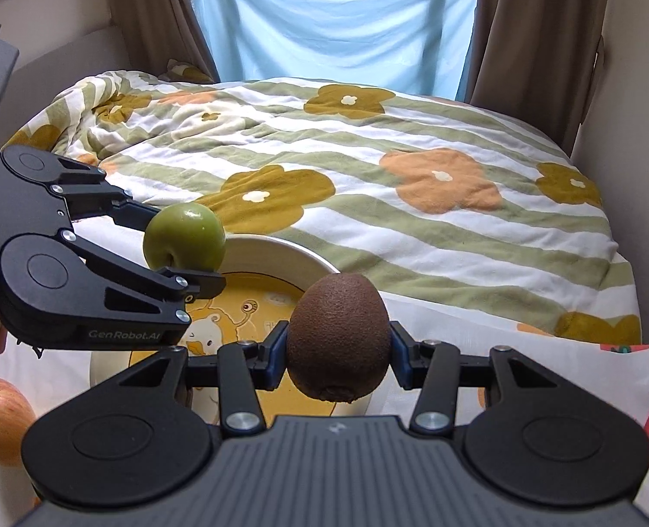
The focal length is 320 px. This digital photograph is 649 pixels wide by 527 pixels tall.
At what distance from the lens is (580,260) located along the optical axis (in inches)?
19.44

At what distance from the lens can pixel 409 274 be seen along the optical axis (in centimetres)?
52.0

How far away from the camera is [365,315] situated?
12.2 centimetres

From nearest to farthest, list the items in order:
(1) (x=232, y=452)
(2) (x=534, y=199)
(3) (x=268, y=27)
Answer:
(1) (x=232, y=452) < (2) (x=534, y=199) < (3) (x=268, y=27)

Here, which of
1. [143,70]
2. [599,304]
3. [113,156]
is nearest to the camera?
[599,304]

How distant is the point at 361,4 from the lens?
1.022 m

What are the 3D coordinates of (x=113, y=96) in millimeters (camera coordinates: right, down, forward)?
(-848, -651, 947)

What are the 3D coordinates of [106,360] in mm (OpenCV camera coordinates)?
(-159, 72, 187)

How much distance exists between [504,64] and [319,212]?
1001 millimetres

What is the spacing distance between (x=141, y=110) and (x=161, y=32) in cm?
68.5

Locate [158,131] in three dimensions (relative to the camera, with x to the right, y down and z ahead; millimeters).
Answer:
(-544, -420, 882)

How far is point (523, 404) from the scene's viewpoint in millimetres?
56

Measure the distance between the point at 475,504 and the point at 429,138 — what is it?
89.7 cm

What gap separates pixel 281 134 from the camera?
2.771 feet

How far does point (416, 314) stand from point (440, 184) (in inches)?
19.77

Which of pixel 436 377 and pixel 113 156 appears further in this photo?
pixel 113 156

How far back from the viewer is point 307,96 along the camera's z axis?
3.274 feet

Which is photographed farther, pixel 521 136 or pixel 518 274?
pixel 521 136

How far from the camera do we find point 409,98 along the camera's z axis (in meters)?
0.944

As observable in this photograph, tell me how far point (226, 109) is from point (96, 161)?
47.0cm

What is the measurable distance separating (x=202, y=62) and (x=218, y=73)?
0.360 feet

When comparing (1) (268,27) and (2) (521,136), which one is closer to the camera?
(2) (521,136)

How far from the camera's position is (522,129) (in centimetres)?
89.4
